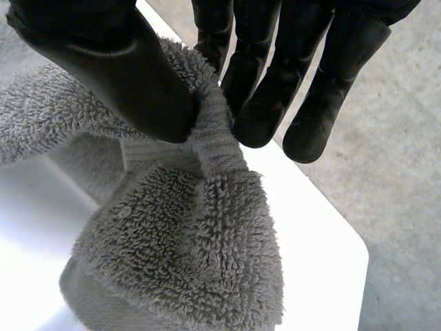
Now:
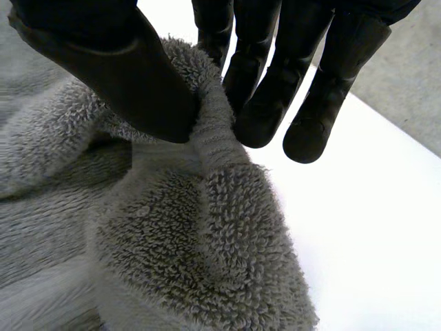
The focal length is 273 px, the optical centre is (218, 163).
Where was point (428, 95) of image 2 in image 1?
[324, 156]
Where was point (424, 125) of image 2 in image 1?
[320, 176]
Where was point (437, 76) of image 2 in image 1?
[330, 145]
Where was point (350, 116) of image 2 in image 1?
[268, 164]
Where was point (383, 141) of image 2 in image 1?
[288, 185]
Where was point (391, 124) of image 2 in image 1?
[299, 172]
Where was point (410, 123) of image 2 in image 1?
[312, 173]
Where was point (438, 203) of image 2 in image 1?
[307, 235]
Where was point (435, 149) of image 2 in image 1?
[326, 194]
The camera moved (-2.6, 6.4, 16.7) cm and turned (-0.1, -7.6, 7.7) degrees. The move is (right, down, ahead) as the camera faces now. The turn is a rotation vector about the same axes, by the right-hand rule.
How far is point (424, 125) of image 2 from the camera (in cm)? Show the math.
In image 1: (320, 176)
Lens distortion: small
Without the rotation = (320, 176) rotated by (0.1, 7.6, -7.7) degrees = (364, 159)
Shift in x = 364 − 424 = -60 px
Pixels from centre = 364 − 218 = 146 px
Depth = (focal length × move right − pixels from centre × move ahead) ÷ shift = (273 × (-2.6) − 146 × 16.7) ÷ (-60) = (-709.8 − 2438.2) ÷ (-60) = -3148 ÷ (-60) = 52.5 cm
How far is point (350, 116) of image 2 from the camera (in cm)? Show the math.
In image 1: (268, 164)
Lens distortion: small
Without the rotation = (268, 164) rotated by (0.1, 7.6, -7.7) degrees = (306, 154)
Shift in x = 306 − 350 = -44 px
Pixels from centre = 306 − 218 = 88 px
Depth = (focal length × move right − pixels from centre × move ahead) ÷ shift = (273 × (-2.6) − 88 × 16.7) ÷ (-44) = (-709.8 − 1469.6) ÷ (-44) = -2179.4 ÷ (-44) = 49.5 cm
